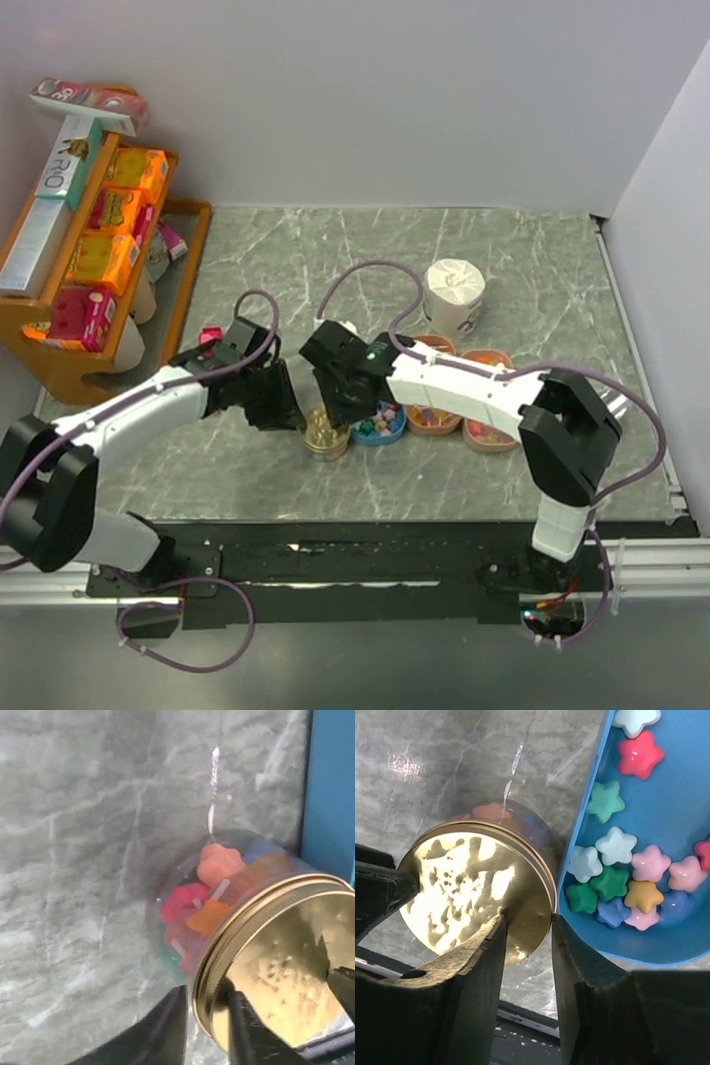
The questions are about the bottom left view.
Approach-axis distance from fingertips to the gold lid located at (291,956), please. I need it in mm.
15 millimetres

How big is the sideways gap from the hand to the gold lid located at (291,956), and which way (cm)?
3.2 centimetres right

